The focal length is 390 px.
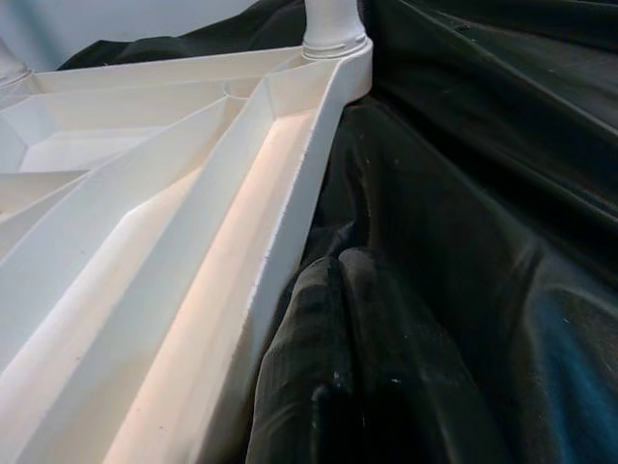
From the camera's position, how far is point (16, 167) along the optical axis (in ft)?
0.975

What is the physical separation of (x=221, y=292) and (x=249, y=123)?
120 mm

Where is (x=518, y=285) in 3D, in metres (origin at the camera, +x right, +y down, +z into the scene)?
(0.058, 0.016, 0.108)

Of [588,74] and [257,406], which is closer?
[257,406]

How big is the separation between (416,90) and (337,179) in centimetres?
9.8

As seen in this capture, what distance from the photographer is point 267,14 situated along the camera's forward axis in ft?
1.261

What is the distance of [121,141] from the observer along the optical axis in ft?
0.992

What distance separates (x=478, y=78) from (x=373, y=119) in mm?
66

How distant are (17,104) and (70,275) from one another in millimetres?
215

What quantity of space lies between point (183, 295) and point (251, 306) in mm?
67

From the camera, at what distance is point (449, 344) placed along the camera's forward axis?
63 millimetres

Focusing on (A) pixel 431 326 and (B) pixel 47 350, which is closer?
(A) pixel 431 326

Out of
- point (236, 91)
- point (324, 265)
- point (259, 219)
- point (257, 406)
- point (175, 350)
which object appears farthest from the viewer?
point (236, 91)

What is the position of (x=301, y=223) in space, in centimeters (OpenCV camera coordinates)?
(-0.4, -0.2, 17.3)

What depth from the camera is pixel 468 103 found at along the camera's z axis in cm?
23.0

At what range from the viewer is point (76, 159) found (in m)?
0.294

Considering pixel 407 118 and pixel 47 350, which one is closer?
pixel 47 350

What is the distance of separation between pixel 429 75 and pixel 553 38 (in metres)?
0.088

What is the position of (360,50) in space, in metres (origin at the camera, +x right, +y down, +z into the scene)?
(0.036, -0.125, 0.275)

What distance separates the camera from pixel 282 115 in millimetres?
283

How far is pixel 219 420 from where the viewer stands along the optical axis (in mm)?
89

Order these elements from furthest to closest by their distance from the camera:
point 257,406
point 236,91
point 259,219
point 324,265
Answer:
1. point 236,91
2. point 259,219
3. point 324,265
4. point 257,406

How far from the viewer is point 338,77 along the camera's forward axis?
0.259m
